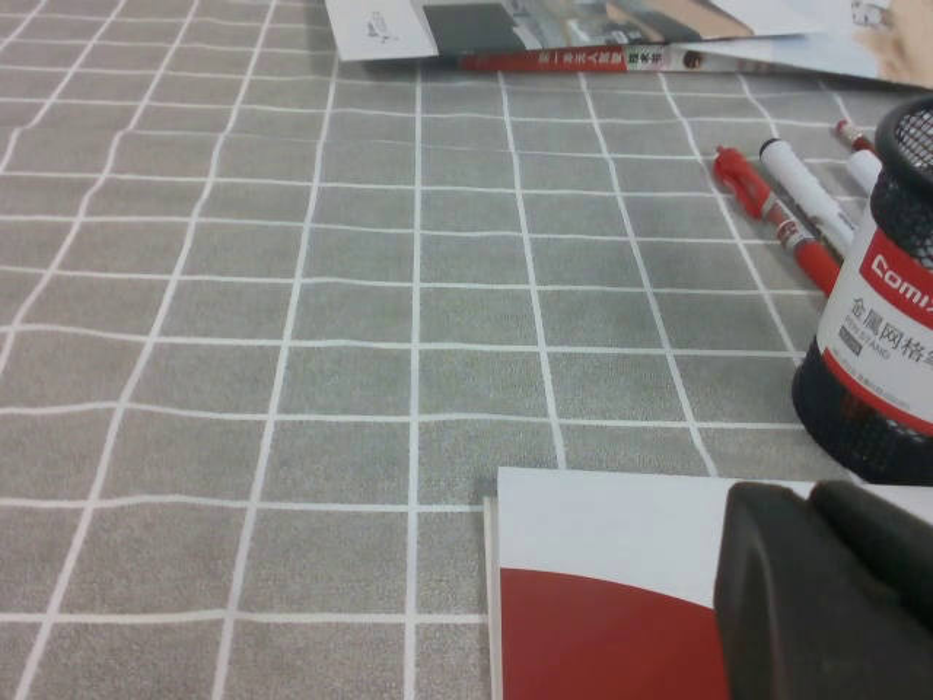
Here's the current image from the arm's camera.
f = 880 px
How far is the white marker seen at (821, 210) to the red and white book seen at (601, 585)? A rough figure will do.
Around 23 centimetres.
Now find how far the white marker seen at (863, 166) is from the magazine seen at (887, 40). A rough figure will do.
Approximately 17 centimetres.
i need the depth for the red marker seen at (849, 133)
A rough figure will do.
It's 48 centimetres away.
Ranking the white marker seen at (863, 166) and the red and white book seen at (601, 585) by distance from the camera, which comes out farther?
I'd go with the white marker.
